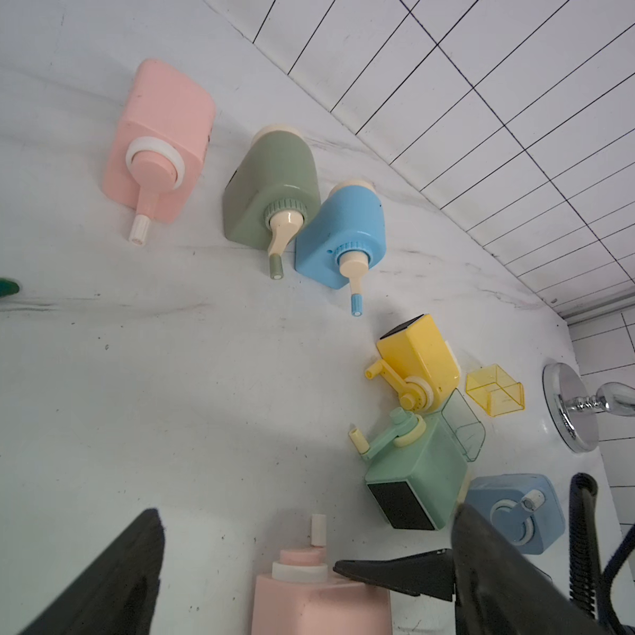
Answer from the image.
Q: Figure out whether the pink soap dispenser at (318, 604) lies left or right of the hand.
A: Right
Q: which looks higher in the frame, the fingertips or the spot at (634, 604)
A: The fingertips
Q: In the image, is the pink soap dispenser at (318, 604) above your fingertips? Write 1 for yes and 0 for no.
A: 0
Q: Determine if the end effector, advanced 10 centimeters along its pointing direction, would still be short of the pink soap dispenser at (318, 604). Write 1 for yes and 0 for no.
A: 0
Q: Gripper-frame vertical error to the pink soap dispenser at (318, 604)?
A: 13.6 centimeters down
